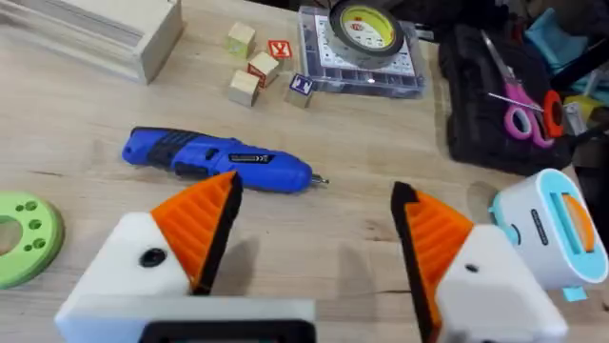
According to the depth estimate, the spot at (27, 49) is 41.3 cm from the camera.
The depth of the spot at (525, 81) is 52.2 cm.
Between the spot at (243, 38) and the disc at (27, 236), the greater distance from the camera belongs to the spot at (243, 38).
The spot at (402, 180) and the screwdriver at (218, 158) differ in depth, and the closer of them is the screwdriver at (218, 158).
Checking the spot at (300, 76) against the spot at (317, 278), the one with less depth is the spot at (317, 278).
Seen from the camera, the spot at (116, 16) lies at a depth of 40.1 cm.
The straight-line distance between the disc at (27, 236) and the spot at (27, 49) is 23.8 cm.
